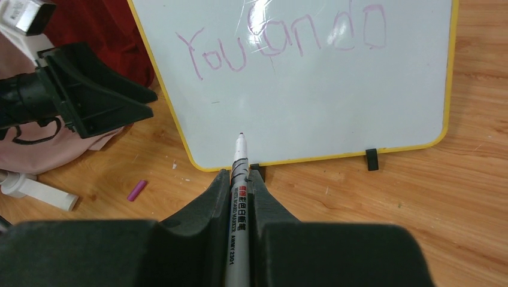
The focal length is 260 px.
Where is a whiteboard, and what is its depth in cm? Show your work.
Pixel: (316, 75)
Edges: (161, 85), (450, 85)
Size in the image = 450 − 161 = 289 px
Physical size ≈ 35.2 cm
Depth = focal length × physical size / size in the image = 260 × 35.2 / 289 = 31.7 cm
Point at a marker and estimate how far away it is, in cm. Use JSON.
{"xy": [240, 221], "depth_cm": 7.6}
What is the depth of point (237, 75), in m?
0.33
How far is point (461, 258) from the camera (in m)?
0.28
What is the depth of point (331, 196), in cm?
35.5
